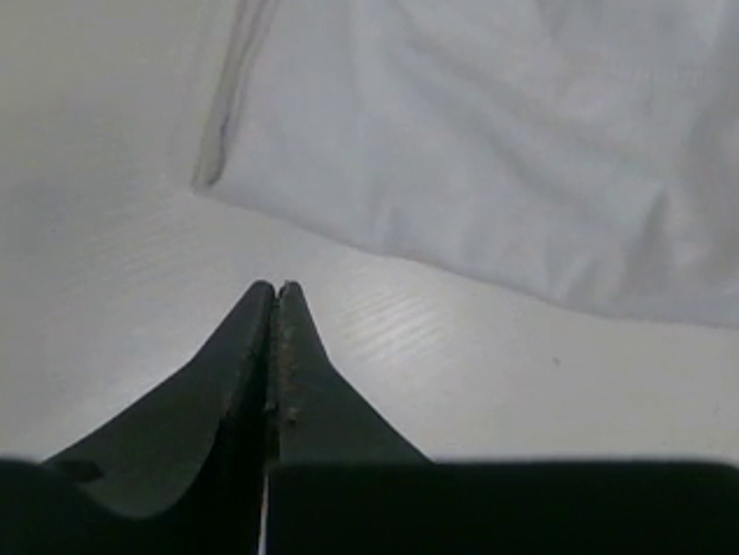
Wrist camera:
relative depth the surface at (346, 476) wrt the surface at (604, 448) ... -17.0 in
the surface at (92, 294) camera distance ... 11.3 in
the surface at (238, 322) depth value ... 5.0 in
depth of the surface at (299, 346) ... 4.6 in
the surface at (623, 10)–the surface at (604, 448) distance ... 8.5 in
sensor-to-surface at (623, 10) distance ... 14.4 in
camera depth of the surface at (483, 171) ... 14.5 in
